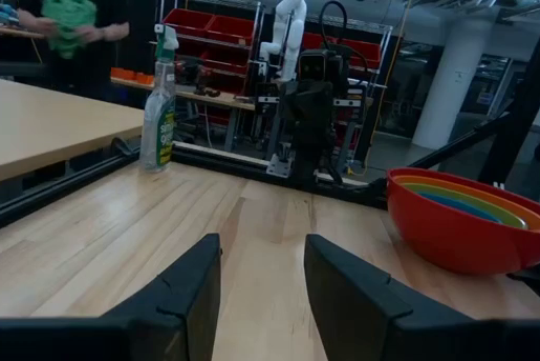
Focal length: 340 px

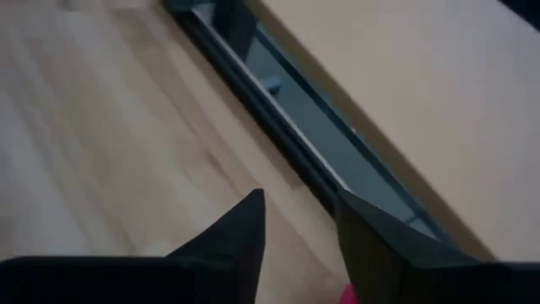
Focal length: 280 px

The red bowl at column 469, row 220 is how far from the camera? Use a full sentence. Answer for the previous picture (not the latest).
Relative to the camera, the red bowl at column 469, row 220 sits at a depth of 17 inches.
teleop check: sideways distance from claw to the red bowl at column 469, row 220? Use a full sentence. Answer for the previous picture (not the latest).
The horizontal offset in the image from the tool tip to the red bowl at column 469, row 220 is 11 inches right.
